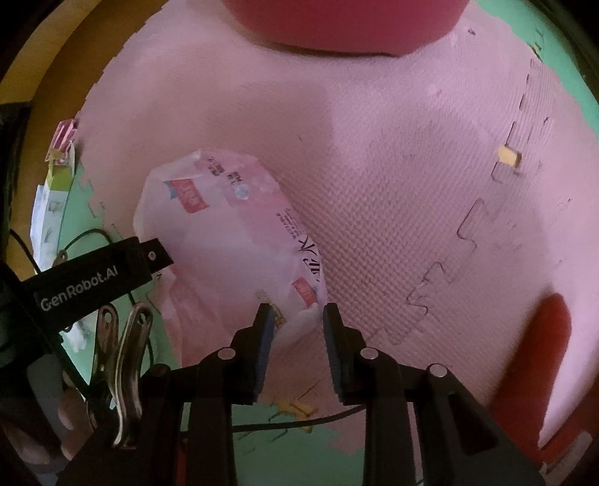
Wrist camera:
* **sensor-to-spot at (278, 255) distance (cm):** 12.1
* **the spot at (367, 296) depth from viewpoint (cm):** 14.7
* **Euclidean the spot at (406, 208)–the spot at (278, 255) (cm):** 8.9
